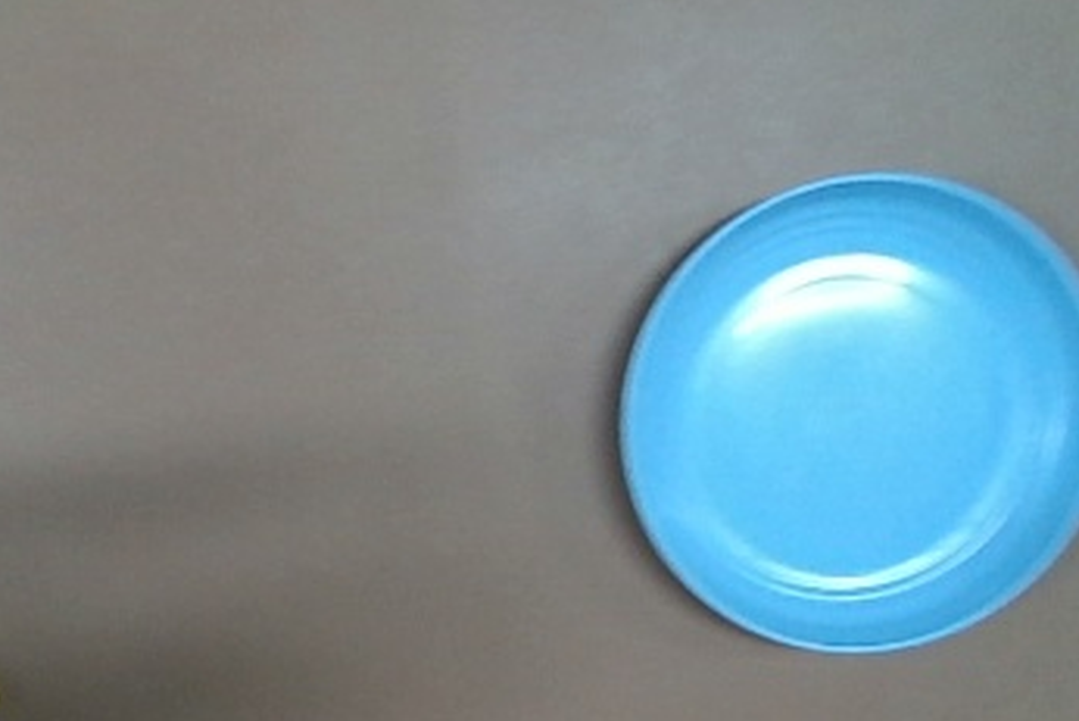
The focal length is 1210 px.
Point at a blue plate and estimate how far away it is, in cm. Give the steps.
Position in the image: (871, 397)
Endpoints: (868, 176), (868, 650)
Size in the image = 650 - 176 = 474 px
True size ≈ 19.7 cm
Depth = focal length · true size / size in the image = 1210 · 19.7 / 474 = 50.3 cm
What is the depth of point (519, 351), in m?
0.52
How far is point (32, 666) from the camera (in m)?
0.55
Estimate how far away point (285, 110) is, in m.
0.51
